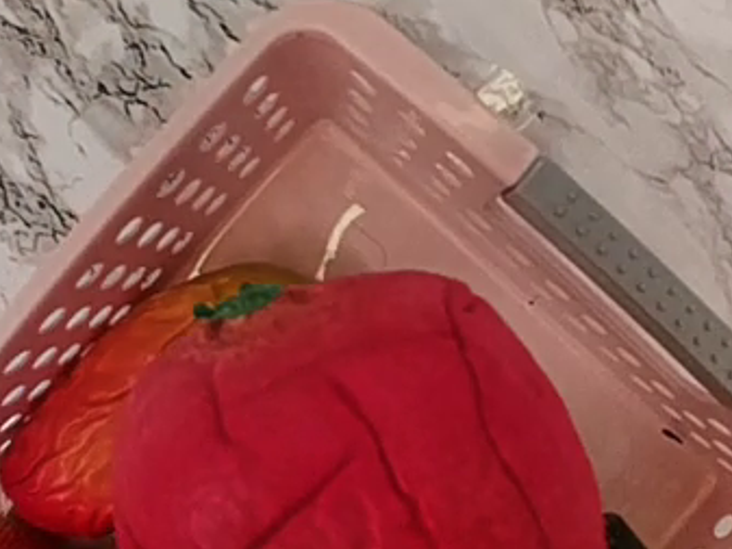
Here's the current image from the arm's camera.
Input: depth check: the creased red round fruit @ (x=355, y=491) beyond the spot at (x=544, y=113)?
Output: no
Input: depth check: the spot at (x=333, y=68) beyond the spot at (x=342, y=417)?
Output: yes
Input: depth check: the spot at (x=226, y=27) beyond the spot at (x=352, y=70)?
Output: yes
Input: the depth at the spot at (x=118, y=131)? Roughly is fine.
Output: The spot at (x=118, y=131) sits about 240 mm away.
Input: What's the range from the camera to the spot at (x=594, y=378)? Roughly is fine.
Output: About 240 mm.
